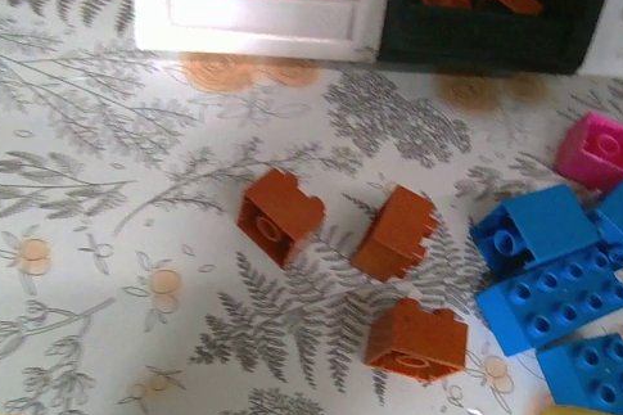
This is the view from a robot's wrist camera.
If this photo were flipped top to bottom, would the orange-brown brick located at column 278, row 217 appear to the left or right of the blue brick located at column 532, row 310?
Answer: left
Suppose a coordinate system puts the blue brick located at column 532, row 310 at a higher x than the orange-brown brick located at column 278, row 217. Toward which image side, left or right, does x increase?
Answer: right
